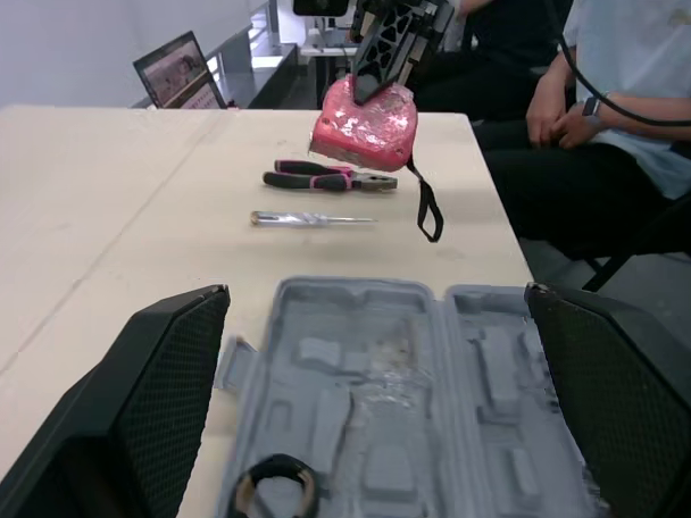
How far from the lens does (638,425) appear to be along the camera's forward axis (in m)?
0.065

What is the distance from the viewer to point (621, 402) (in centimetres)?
6.8

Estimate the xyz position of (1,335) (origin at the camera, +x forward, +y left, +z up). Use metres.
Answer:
(0.334, 0.261, -0.058)

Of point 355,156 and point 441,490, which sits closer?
point 441,490

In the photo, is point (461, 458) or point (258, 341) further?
point (258, 341)

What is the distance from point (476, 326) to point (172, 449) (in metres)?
0.280

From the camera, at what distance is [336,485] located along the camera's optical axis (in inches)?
9.22

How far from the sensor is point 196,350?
3.25 inches

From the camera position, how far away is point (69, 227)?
458 mm

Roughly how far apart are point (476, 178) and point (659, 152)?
57.2 cm

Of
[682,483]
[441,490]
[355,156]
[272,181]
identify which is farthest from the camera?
[272,181]

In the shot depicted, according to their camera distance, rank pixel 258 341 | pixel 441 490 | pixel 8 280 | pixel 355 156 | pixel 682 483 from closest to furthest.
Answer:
pixel 682 483
pixel 441 490
pixel 355 156
pixel 258 341
pixel 8 280

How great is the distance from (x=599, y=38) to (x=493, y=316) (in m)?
0.955

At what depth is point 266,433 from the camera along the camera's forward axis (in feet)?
0.838

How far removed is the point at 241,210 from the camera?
1.582 feet

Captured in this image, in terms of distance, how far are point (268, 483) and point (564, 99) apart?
1.104 m

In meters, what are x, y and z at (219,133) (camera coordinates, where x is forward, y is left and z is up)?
(0.664, 0.188, 0.187)

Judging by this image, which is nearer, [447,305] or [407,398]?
[407,398]

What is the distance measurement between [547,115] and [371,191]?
0.713 metres

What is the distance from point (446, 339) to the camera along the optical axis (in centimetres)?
30.5

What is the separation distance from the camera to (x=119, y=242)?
1.426 feet

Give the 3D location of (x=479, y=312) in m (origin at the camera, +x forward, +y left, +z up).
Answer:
(0.337, -0.100, -0.041)

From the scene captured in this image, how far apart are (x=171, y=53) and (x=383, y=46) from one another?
0.859 m
